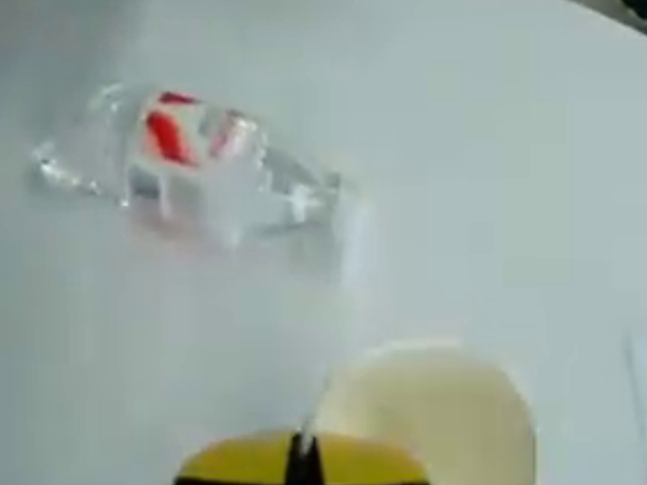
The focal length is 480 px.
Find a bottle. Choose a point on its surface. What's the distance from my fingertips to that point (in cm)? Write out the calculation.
Where the fingertips would meet: at (339, 419), depth ≈ 12.8 cm
Bottle: at (197, 165), depth ≈ 20.2 cm
Forward = object depth − fingertip depth = 20.2 − 12.8 = 7.4 cm
Right of the fingertips ≈ -5.5 cm
Down from the fingertips ≈ -8.0 cm
Straight-line distance = √(forward² + right² + down²) = √(7.4² + (-5.5)² + (-8.0)²) = 12.2 cm
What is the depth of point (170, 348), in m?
0.211
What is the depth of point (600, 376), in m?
0.247
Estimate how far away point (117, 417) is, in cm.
19.0
